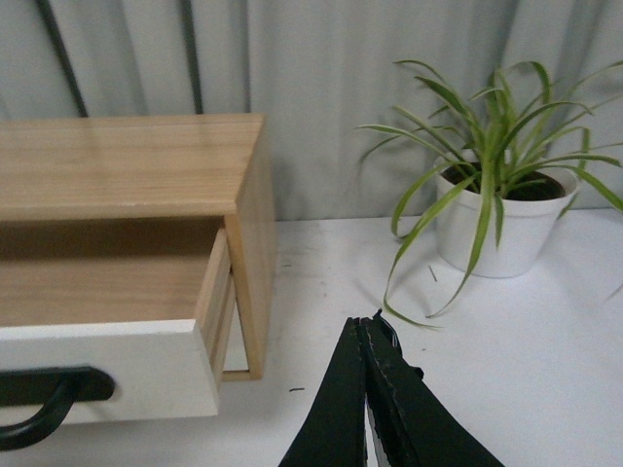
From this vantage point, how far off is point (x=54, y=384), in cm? 20.7 centimeters
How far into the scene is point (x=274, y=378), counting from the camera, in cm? 40.6 centimeters
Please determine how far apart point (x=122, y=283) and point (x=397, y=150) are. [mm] 436 millimeters
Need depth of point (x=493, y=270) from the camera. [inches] 20.9 inches
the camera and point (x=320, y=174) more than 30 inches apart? no
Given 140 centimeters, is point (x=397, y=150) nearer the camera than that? yes
